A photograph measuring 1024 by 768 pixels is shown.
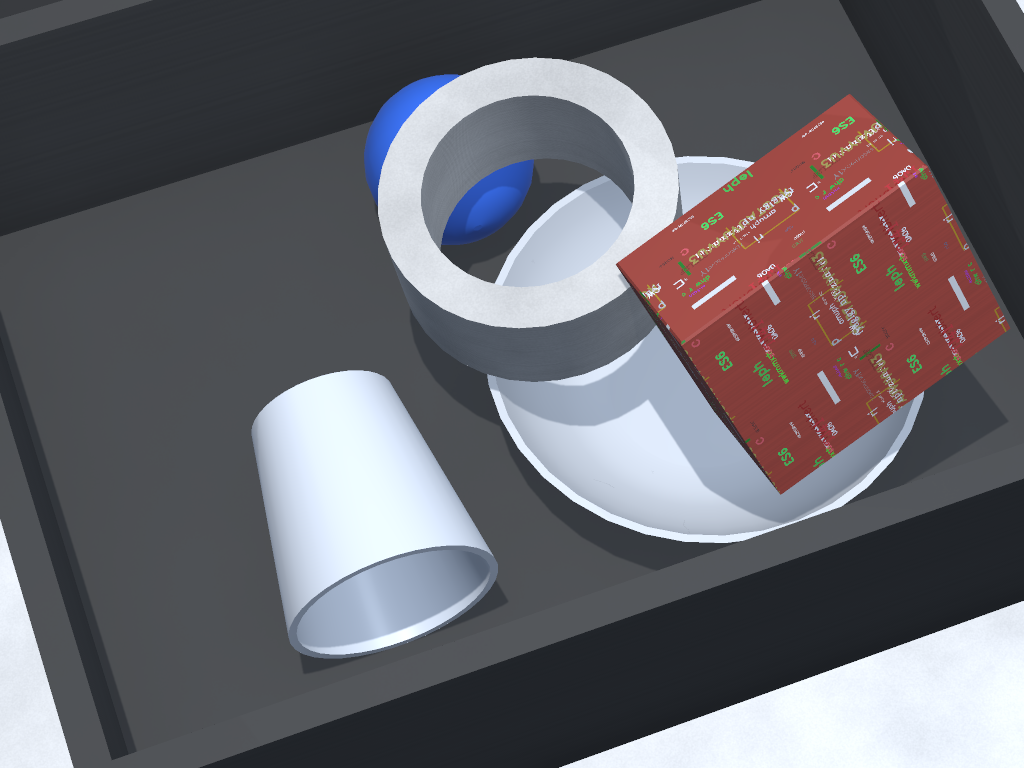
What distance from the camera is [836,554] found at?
77.3 cm

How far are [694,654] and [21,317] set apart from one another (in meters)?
0.315

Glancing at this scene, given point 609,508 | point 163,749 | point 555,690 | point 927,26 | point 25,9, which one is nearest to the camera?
point 163,749

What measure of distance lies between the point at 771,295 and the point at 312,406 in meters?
0.175

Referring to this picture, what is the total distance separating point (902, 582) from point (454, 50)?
0.296 metres

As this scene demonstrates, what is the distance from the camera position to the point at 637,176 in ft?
2.745

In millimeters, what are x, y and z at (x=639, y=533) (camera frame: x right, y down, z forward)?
(48, 56, 896)

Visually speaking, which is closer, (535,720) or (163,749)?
(163,749)

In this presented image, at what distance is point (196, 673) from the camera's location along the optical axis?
0.871m

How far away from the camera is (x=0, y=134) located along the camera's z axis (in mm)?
906

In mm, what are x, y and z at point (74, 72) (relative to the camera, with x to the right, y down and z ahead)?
(-164, -117, 891)

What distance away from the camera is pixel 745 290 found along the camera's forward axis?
2.544 ft

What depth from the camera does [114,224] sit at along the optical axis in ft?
3.163

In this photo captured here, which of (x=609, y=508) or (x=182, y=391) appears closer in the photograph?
(x=609, y=508)

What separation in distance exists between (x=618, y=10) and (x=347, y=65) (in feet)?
0.387

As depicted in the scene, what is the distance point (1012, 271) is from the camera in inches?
36.31

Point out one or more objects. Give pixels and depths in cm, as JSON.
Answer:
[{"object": "cup", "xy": [361, 517], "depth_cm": 81.7}]

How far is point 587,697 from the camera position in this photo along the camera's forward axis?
0.803 meters
